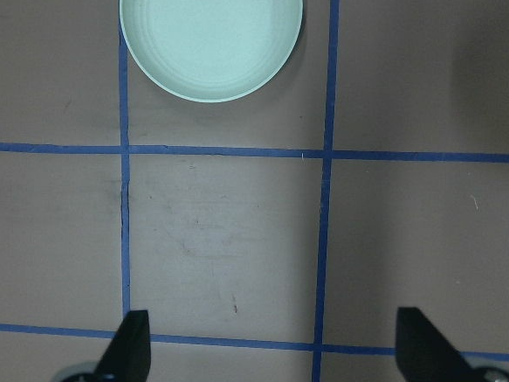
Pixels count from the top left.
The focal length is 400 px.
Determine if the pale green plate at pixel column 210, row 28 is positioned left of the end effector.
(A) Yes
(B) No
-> A
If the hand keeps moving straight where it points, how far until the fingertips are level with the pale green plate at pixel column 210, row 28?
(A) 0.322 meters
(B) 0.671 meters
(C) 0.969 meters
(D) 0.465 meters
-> A
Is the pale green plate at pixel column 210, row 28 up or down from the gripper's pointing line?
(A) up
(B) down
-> A
